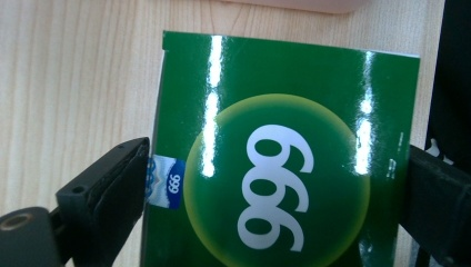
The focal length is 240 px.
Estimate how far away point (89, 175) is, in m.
0.063
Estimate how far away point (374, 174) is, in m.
0.063
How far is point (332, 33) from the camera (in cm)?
13.9
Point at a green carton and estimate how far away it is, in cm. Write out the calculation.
Position in the image: (278, 111)
Edges: (153, 147), (405, 173)
Apparent size = √((405 − 153)² + (173 − 147)²) = 253 px
Physical size ≈ 6.8 cm
Distance = focal length × physical size ÷ apparent size = 240 × 6.8 ÷ 253 = 6.5 cm
